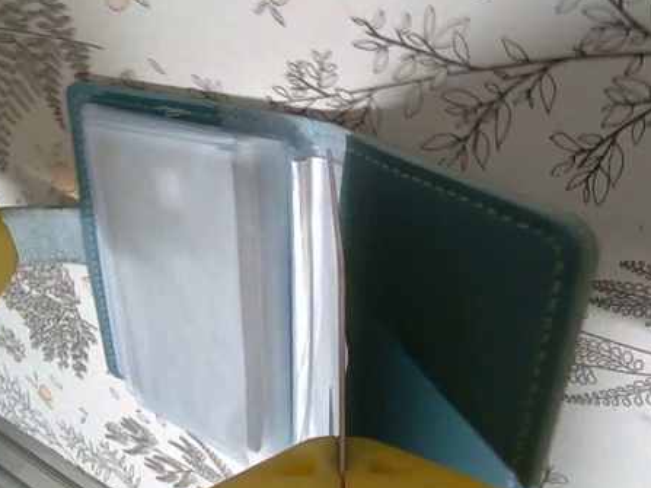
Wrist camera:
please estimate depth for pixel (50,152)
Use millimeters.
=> It's roughly 190 millimeters from the lens.
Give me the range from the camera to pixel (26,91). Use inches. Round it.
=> Looks like 7 inches.
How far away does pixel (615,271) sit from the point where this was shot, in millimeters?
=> I'd say 108 millimeters.
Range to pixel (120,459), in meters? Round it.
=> It's about 0.24 meters away.
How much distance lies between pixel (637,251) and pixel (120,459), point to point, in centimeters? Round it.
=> About 22 centimeters apart.
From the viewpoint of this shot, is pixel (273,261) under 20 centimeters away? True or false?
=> True
